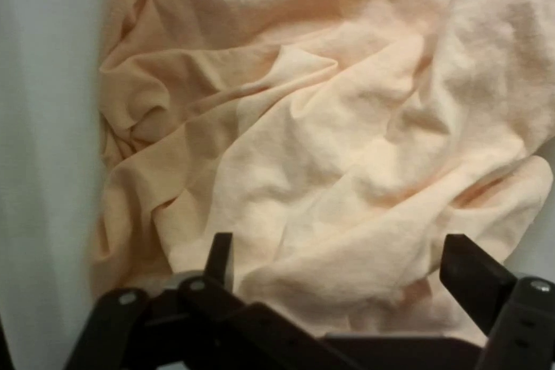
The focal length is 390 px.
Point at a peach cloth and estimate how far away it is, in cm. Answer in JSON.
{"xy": [329, 126], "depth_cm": 16.7}
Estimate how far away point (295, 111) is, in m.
0.166
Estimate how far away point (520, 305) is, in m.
0.098
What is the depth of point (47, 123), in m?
0.165
